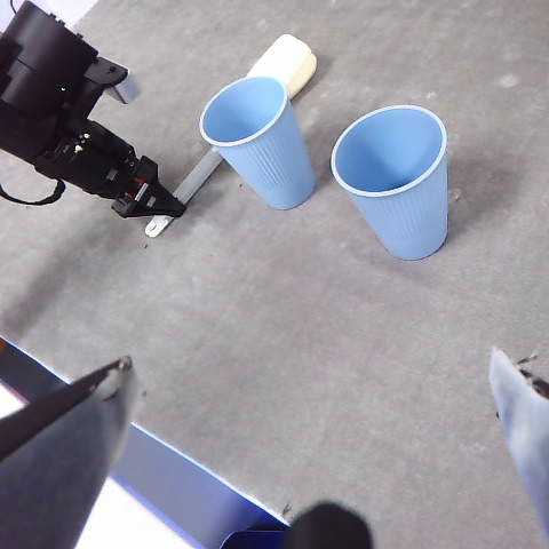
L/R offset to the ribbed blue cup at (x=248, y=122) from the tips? Left: 0.065 meters
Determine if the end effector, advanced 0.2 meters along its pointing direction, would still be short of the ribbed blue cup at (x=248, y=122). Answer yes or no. Yes
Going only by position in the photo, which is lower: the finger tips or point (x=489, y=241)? The finger tips
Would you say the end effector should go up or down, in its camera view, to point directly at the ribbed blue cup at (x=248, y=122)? Up
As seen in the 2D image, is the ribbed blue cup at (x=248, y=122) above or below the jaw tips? Above
